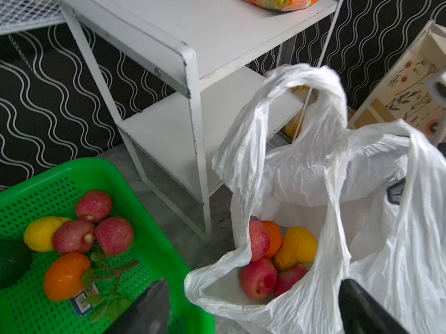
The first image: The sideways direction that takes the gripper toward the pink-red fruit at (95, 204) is left.
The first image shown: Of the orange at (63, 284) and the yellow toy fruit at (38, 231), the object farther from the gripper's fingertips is the yellow toy fruit.
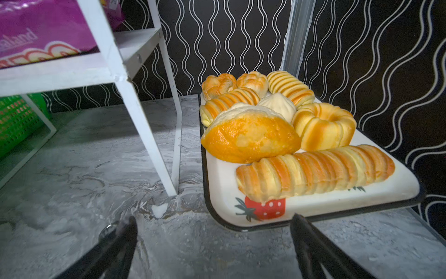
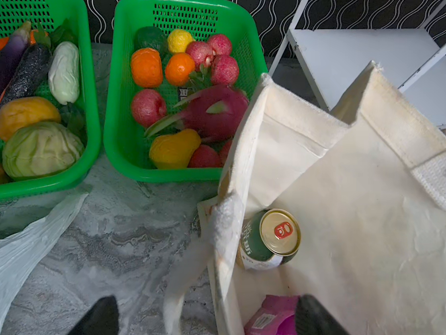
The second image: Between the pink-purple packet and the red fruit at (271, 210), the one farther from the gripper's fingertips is the pink-purple packet.
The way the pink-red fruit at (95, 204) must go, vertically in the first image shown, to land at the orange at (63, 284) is down.
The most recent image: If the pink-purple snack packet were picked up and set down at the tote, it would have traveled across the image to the right.
